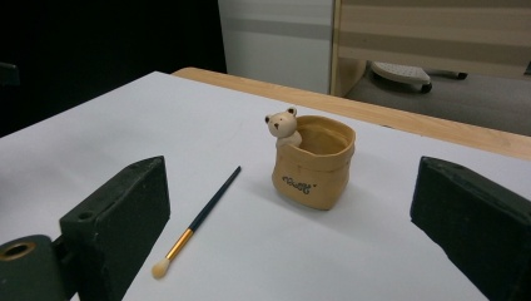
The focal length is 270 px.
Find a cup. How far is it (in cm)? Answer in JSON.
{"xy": [314, 163], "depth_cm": 25.0}
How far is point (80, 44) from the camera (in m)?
1.22
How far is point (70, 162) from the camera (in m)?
0.40
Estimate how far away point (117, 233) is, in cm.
6.4
